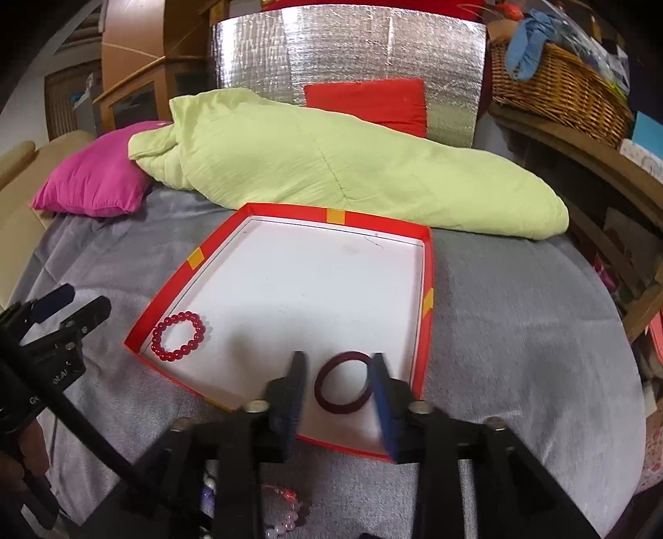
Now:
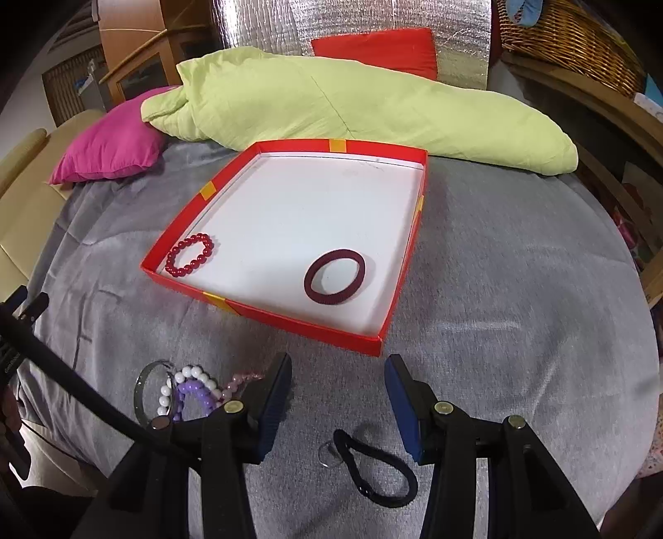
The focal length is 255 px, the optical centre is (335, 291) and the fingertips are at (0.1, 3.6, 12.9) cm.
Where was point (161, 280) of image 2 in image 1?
[147, 363]
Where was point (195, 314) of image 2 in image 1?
[191, 411]
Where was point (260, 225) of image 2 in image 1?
[256, 310]
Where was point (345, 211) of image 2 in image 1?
[349, 299]
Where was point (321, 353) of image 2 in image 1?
[336, 462]
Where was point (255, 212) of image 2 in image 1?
[249, 291]
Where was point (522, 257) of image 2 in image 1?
[519, 336]
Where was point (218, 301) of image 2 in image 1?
[216, 403]
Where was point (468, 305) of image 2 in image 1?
[474, 401]
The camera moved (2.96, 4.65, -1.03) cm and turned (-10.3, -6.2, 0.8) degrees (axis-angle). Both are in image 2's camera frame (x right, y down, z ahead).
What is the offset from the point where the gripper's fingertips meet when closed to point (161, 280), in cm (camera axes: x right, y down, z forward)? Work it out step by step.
In image 1: (147, 363)
Lens distortion: too large to triangulate
Estimated depth ≈ 22.0 cm
Right of the camera ≈ -18.1 cm
Down from the camera ≈ -1.1 cm
From the fingertips = (right, down, depth) - fingertips = (-18.1, -1.1, 22.0) - (0.1, 3.6, 12.9) = (-18.2, -4.7, 9.1) cm
Is that point where the fingertips would close? no
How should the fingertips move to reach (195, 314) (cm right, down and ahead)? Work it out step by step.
In image 1: (191, 411)
Lens distortion: too large to triangulate
Estimated depth ≈ 20.8 cm
Right of the camera ≈ -12.9 cm
Down from the camera ≈ 2.1 cm
From the fingertips = (right, down, depth) - fingertips = (-12.9, 2.1, 20.8) - (0.1, 3.6, 12.9) = (-13.0, -1.5, 7.9) cm
Is that point where the fingertips would close? no
